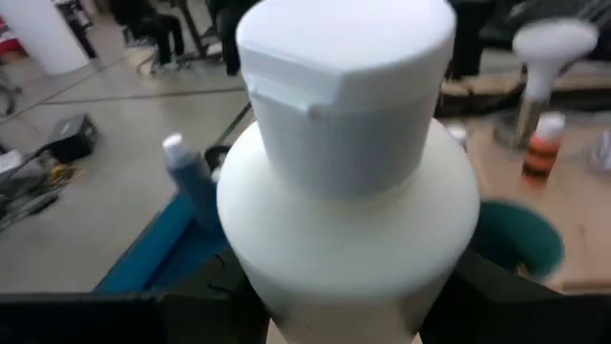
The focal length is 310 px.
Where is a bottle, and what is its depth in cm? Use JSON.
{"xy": [187, 168], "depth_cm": 40.5}
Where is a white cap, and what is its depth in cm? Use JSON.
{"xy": [550, 125], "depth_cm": 38.6}
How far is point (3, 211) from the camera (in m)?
2.239
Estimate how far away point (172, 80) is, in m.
3.752
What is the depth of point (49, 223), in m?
2.048
